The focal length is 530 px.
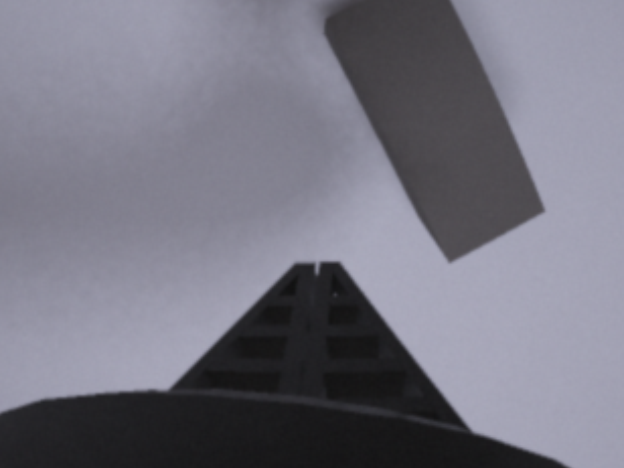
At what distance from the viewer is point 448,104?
0.593 ft

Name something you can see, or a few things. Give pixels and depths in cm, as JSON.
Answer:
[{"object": "block", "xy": [434, 114], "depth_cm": 18.2}]

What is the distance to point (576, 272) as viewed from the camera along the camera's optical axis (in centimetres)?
27.2

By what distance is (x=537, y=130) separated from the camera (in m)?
0.25

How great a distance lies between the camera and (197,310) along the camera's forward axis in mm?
279

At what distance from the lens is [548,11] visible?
231mm

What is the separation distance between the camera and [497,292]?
0.902 ft

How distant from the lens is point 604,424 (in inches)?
11.98

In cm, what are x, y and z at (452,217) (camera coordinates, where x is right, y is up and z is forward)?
(5.2, 0.6, 19.3)

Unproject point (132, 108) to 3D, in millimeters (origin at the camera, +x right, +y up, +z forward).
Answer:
(-90, 61, 249)

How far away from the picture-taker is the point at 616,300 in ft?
0.91
